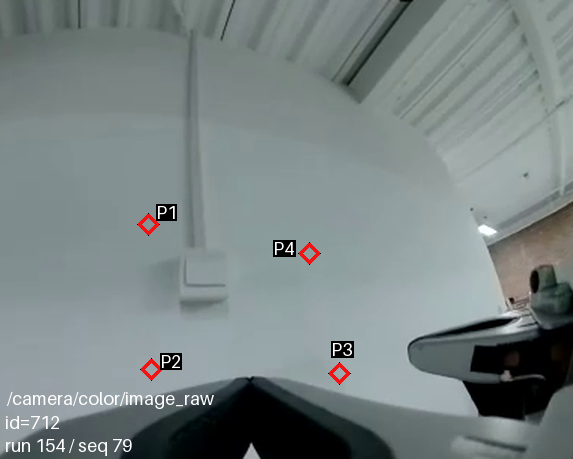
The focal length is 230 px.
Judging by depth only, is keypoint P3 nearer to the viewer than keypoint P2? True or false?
False.
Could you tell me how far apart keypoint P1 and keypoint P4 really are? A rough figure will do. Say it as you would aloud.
Fourteen inches.
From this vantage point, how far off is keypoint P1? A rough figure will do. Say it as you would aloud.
Fifteen inches.
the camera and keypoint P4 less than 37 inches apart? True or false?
True.
